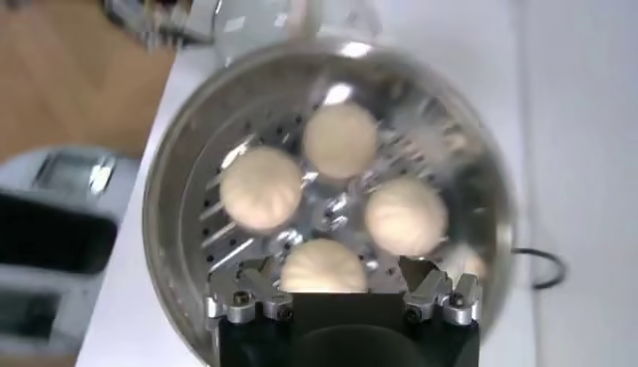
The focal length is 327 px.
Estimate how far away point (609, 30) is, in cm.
62.0
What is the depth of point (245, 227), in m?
0.315
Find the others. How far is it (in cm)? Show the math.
Location: (341, 140)
Endpoints: (303, 140), (377, 140)
Size in the image = 377 − 303 = 74 px
Physical size ≈ 7.2 cm
Distance = focal length × physical size / size in the image = 327 × 7.2 / 74 = 31.8 cm
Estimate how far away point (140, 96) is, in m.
1.149
